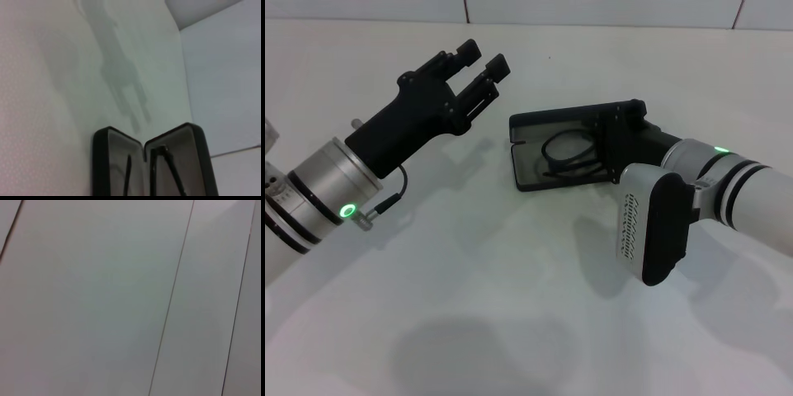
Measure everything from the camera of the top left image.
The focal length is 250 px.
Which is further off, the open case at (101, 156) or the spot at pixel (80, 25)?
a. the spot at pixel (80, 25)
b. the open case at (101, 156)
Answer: a
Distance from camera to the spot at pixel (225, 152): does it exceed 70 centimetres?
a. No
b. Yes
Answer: a
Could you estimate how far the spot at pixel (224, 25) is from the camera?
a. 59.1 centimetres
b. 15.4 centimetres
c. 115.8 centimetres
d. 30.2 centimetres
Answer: a
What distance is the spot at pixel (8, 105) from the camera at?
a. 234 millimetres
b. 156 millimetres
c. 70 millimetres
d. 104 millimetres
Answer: b
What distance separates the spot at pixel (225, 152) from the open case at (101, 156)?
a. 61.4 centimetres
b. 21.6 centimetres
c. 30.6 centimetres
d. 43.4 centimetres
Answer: c
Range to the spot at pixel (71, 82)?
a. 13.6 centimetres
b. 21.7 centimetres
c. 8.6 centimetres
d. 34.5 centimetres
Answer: b
